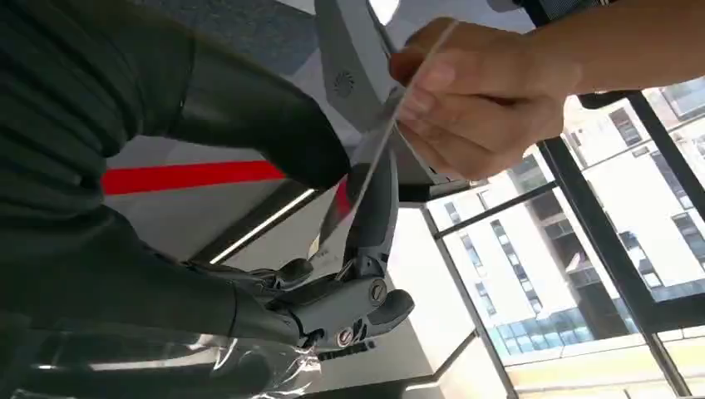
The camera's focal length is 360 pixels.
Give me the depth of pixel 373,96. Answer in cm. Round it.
118 cm
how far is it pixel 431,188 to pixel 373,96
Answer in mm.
382 mm
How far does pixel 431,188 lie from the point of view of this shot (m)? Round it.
1.03 m
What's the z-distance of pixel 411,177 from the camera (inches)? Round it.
43 in
